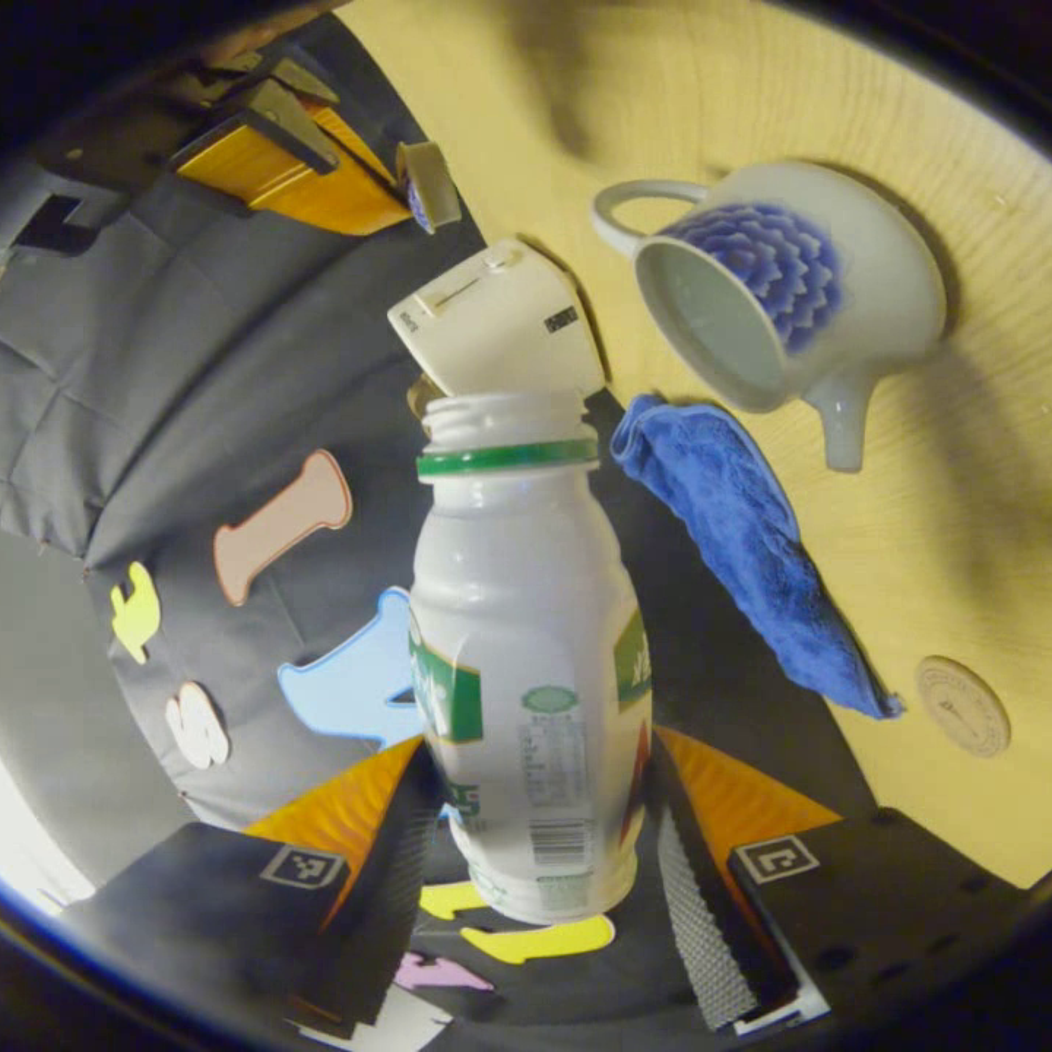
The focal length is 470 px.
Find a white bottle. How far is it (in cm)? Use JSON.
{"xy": [531, 655], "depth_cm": 9.4}
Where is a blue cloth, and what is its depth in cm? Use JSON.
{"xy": [685, 450], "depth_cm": 37.2}
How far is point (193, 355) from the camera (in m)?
0.588
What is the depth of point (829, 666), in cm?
33.7
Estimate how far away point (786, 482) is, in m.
0.284
